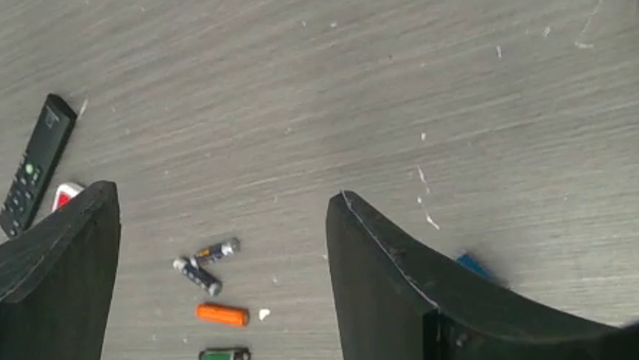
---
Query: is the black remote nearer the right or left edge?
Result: Left.
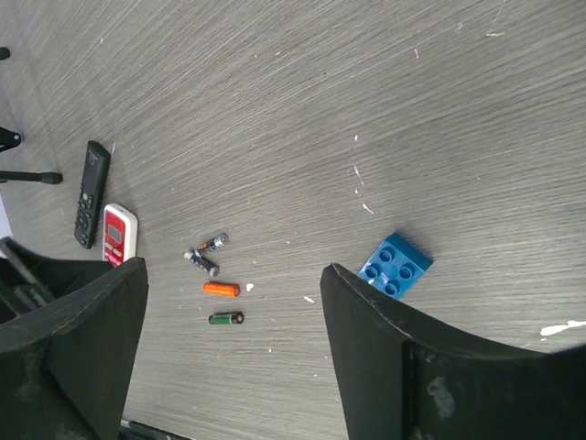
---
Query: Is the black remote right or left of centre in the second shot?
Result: Left.
